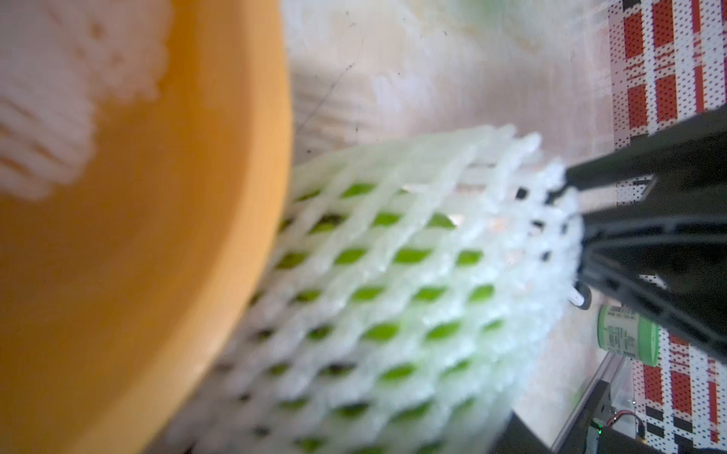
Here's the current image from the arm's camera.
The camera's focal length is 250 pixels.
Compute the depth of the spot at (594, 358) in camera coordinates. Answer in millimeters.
Maybe 350 mm.
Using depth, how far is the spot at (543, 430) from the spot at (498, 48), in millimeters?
Best guess: 326 mm.
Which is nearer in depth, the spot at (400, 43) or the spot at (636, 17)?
I'd say the spot at (400, 43).
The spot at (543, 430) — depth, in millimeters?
Looks like 245 mm.
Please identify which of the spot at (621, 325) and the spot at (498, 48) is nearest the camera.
The spot at (498, 48), I think.
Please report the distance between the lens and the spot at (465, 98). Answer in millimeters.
I'd estimate 175 mm.
